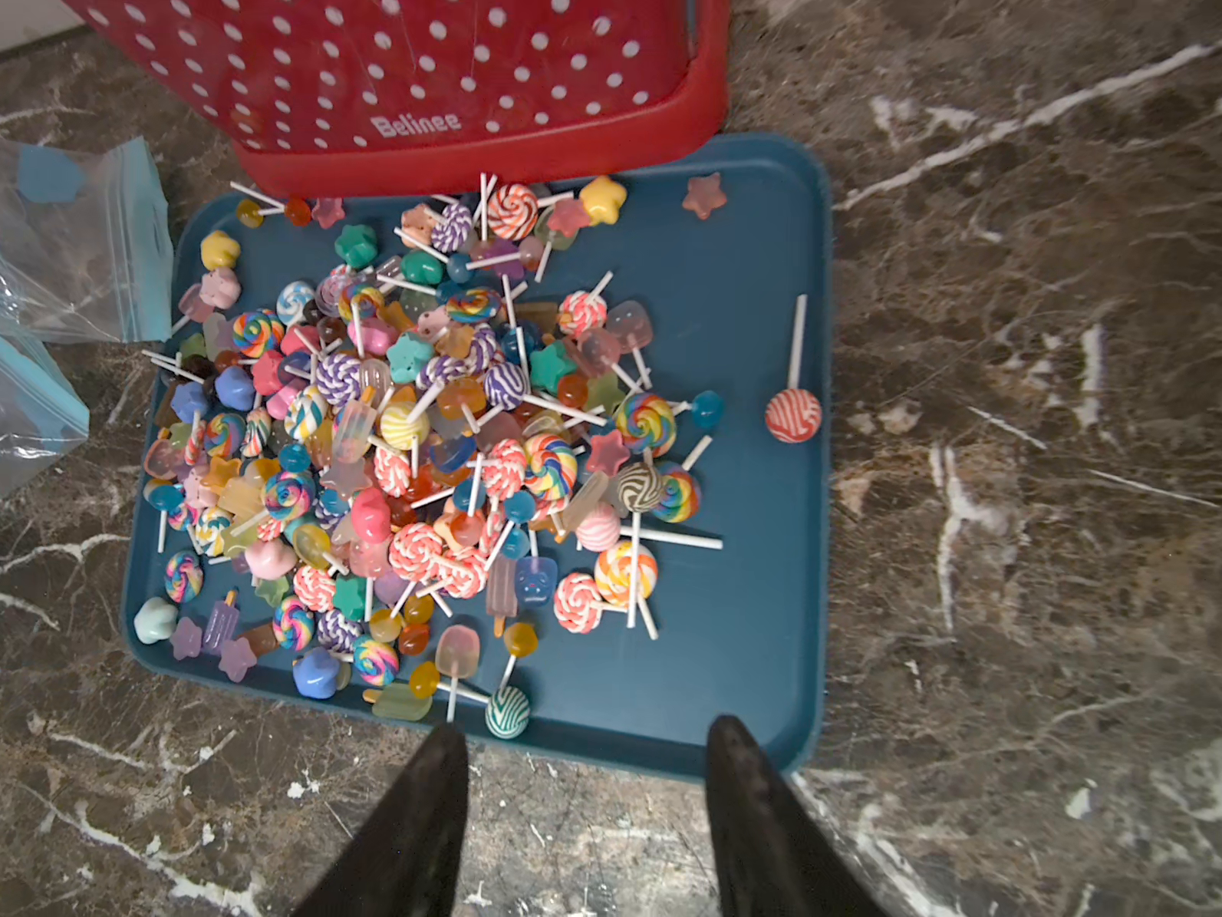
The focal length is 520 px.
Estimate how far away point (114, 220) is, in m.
0.311
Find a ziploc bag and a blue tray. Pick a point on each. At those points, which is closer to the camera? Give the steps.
Ziploc bag: at (12, 237), depth ~ 27.8 cm
Blue tray: at (625, 694), depth ~ 23.2 cm
Depths: 23.2 < 27.8
Closer to the camera: blue tray
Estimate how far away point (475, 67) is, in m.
0.208
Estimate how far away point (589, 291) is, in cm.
25.9
